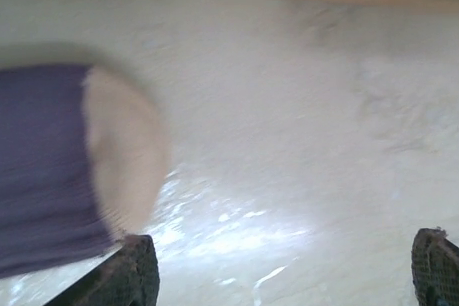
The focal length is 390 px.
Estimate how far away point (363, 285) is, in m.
0.263
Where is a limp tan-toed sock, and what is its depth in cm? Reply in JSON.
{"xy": [33, 159], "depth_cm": 15.9}
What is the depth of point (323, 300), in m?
0.249
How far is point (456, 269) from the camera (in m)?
0.072
